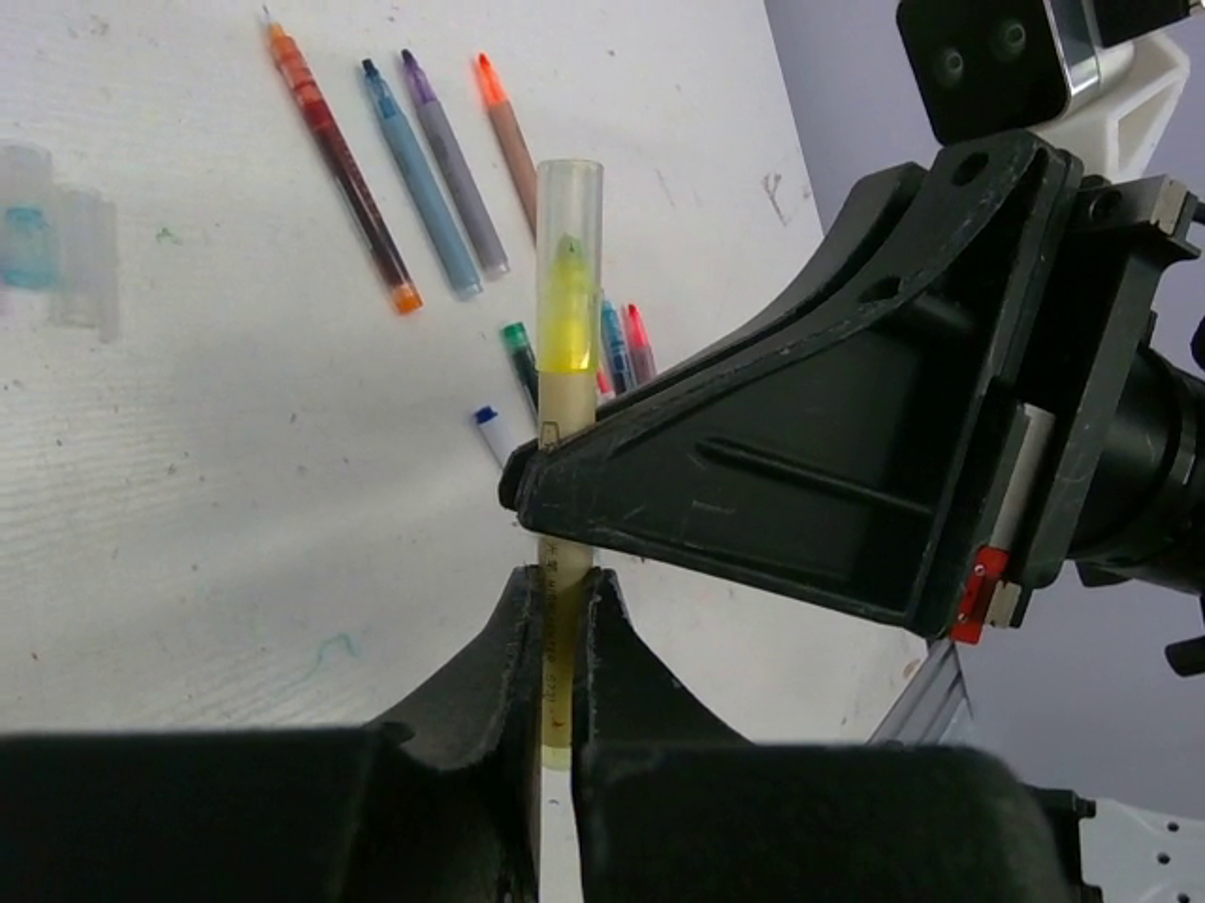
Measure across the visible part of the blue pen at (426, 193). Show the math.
Real size ≈ 10.4 cm
Opposite edges: (366, 60), (471, 293)
Apparent size = sqrt((471 - 366)^2 + (293 - 60)^2) = 256 px
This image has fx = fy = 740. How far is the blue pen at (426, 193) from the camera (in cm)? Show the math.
Depth = focal length * real size / apparent size = 740 * 10.4 / 256 = 30.1 cm
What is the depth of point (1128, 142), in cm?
15.8
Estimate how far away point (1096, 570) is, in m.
0.19
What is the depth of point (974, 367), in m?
0.14
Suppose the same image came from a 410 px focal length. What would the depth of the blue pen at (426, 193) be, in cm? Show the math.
Depth = focal length * real size / apparent size = 410 * 10.4 / 256 = 16.7 cm
